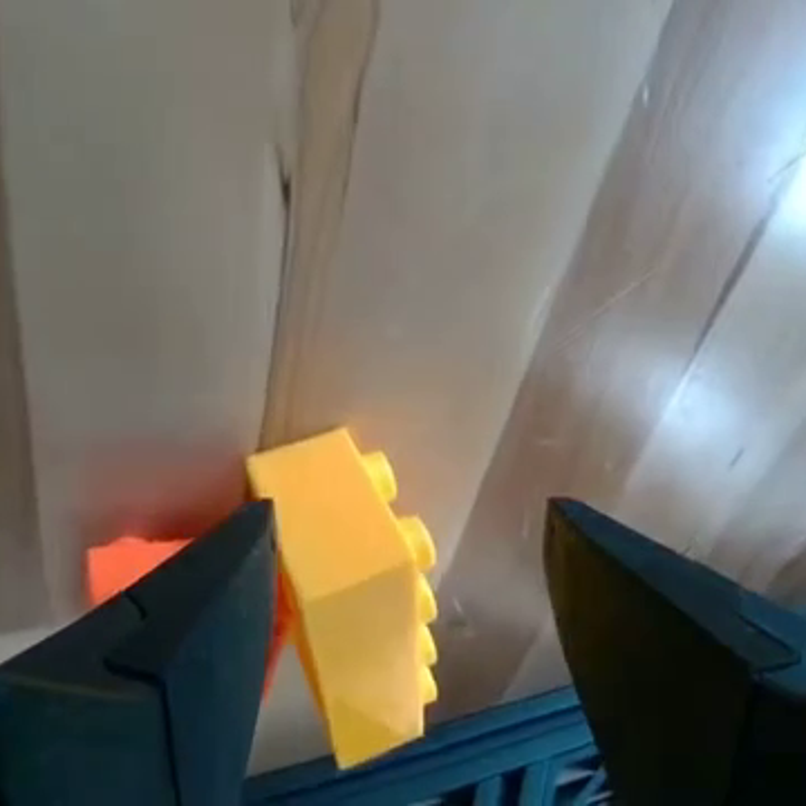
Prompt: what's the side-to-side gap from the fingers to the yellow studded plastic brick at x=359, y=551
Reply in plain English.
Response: Something like 0.9 cm left.

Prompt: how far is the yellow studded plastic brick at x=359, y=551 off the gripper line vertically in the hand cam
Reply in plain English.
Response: Target offset 0.6 cm down.

